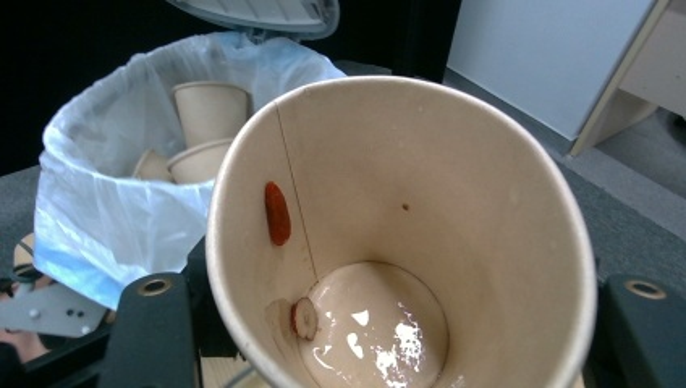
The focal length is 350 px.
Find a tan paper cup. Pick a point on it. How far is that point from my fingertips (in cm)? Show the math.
Where the fingertips would meet: pixel (369, 214), depth ≈ 11.2 cm
Tan paper cup: pixel (211, 101), depth ≈ 33.8 cm
Ahead = object depth - fingertip depth = 33.8 - 11.2 = 22.6 cm
Right of the fingertips ≈ -13.5 cm
Down from the fingertips ≈ -9.6 cm
Distance = sqrt(ahead^2 + right^2 + down^2) = sqrt(22.6^2 + (-13.5)^2 + (-9.6)^2) = 28.0 cm
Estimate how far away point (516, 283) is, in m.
0.086
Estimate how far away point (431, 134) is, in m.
0.102
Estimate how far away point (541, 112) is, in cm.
149.3
